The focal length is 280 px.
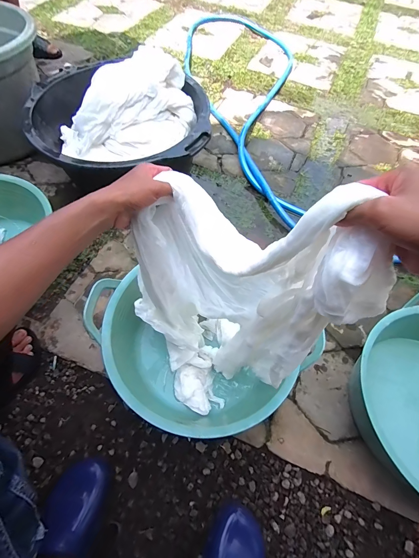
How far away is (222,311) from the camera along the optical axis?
0.576 meters

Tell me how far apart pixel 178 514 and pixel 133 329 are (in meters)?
0.384

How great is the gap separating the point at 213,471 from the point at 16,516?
0.388m

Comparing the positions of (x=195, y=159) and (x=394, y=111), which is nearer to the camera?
(x=195, y=159)

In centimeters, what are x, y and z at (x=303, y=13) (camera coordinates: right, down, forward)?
(60.9, -171.8, 178.8)

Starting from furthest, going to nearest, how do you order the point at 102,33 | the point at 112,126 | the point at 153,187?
1. the point at 102,33
2. the point at 112,126
3. the point at 153,187

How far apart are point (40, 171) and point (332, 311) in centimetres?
107.4

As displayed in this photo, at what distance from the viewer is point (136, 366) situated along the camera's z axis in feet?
2.090

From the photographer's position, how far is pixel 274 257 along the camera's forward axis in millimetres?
308

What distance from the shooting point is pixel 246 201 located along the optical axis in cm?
97.6

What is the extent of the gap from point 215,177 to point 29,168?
655mm

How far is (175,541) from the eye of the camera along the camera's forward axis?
534 mm

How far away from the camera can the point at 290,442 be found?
60.5 cm

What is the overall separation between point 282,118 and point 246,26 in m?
0.854

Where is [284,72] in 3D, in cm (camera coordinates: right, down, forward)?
(37.6, -104.0, 139.2)

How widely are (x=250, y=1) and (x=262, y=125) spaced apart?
130.5 centimetres

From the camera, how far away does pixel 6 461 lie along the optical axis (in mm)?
301

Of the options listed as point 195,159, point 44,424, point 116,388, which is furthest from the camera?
point 195,159

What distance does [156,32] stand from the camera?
150.0 centimetres

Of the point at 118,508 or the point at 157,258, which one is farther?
the point at 118,508

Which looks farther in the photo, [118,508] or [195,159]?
[195,159]

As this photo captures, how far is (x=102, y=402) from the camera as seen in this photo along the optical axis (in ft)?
2.102

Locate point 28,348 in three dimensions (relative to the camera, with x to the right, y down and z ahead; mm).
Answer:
(-430, 165, 657)
